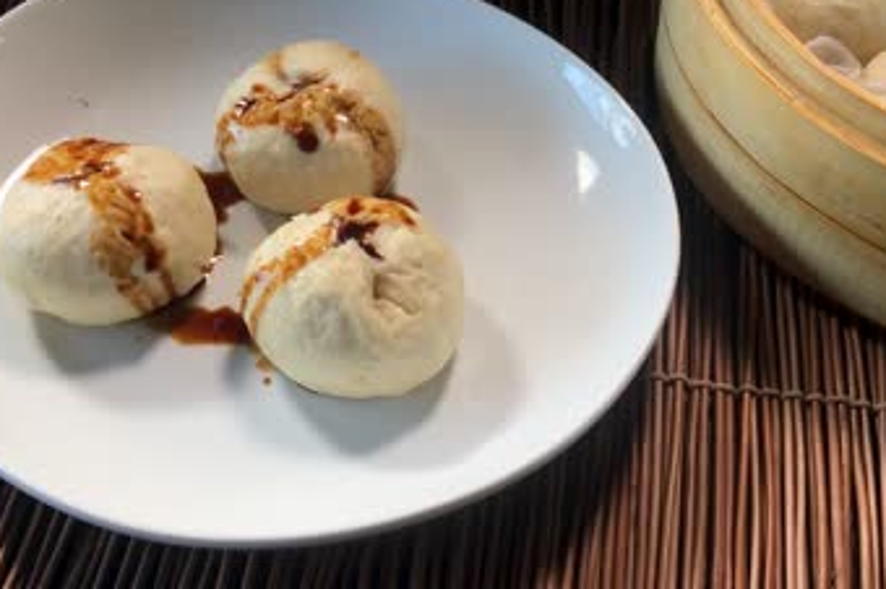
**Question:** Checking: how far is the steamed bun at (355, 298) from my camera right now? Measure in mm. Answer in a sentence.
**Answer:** The photo places the steamed bun at (355, 298) at a depth of 550 mm.

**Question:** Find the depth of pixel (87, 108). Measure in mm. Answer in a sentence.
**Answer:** From where the picture was taken, pixel (87, 108) is about 645 mm away.

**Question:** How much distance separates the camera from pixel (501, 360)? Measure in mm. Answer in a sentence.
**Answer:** Pixel (501, 360) has a depth from the camera of 585 mm.

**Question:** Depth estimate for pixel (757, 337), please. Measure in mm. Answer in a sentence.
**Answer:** From where the picture was taken, pixel (757, 337) is about 628 mm away.

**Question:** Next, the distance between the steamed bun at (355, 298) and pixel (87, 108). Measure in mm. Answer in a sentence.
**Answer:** From the steamed bun at (355, 298) to pixel (87, 108) it is 152 mm.

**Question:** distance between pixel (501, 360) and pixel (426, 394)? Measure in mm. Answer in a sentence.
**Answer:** Going straight from pixel (501, 360) to pixel (426, 394) covers 28 mm.

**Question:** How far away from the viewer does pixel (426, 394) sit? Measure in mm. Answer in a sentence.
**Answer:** The camera is separated from pixel (426, 394) by 573 mm.

